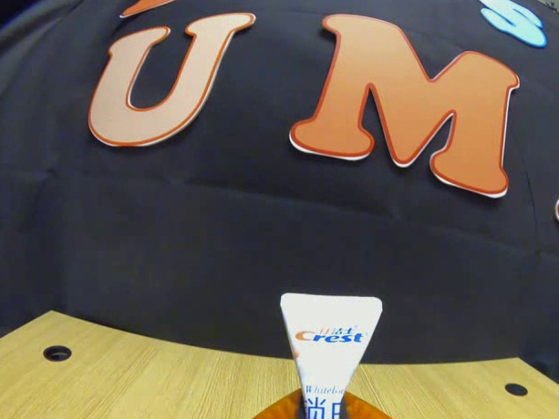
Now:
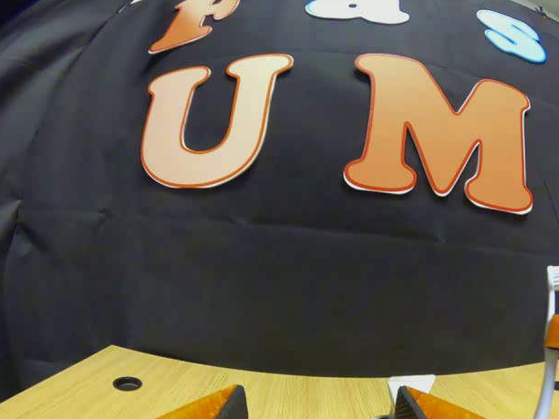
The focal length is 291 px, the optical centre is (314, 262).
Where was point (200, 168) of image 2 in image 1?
[140, 126]
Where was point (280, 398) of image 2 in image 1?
[208, 378]
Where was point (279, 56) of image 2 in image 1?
[241, 15]
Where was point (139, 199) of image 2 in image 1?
[82, 159]
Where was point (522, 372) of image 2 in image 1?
[479, 369]
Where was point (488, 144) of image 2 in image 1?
[463, 116]
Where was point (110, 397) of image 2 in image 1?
[38, 368]
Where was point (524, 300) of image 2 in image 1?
[487, 291]
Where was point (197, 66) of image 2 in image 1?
[159, 26]
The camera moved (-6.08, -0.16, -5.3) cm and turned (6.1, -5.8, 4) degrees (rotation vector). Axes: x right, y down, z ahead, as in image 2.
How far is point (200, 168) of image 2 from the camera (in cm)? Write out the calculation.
Same point in image 1: (140, 126)
Lens distortion: too large to triangulate
Estimated depth ≈ 52.1 cm
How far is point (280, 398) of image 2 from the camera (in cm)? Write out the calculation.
Same point in image 1: (208, 378)
Lens distortion: too large to triangulate
Estimated depth ≈ 50.0 cm
